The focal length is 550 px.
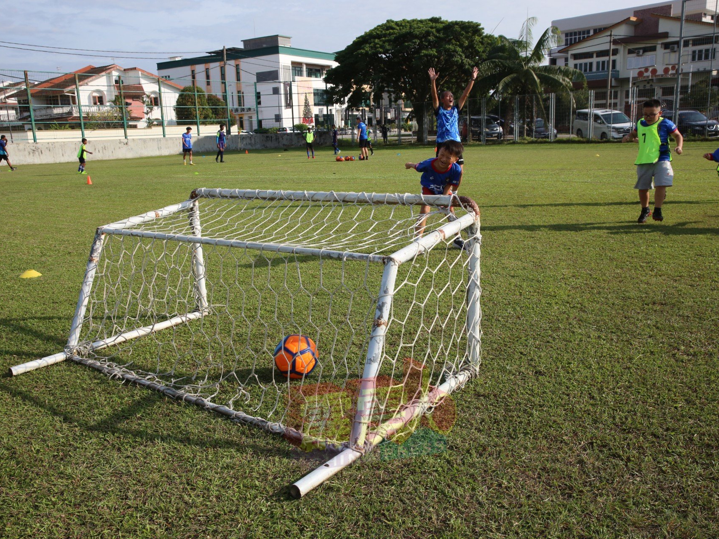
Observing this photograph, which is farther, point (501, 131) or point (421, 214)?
point (501, 131)

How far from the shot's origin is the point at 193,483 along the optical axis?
7.60 feet

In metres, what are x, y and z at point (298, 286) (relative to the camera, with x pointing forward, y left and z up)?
(4.80, 0.53, -0.15)

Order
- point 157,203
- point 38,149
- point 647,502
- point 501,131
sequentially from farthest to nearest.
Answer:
point 501,131 > point 38,149 > point 157,203 > point 647,502

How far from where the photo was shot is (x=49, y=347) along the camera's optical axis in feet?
12.3

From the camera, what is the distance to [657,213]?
697cm

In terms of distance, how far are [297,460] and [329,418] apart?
1.29 feet

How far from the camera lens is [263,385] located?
317cm

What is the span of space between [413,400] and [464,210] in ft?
3.54

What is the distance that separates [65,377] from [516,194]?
8.49 meters

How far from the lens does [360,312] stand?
420 centimetres

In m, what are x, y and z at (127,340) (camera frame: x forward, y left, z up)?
(3.92, 1.66, -0.51)

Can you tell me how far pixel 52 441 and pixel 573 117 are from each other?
30879 millimetres

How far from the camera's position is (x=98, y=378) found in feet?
10.9

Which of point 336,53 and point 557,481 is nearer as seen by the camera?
point 557,481

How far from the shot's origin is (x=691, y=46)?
143 feet

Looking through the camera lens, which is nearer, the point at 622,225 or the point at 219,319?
the point at 219,319

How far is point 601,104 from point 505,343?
177 feet

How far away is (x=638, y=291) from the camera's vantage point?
4.44 meters

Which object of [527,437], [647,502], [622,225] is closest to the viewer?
[647,502]

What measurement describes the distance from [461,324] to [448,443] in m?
1.57

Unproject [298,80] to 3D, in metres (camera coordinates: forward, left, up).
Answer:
(63.18, 7.03, 21.81)

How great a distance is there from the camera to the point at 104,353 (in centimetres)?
372
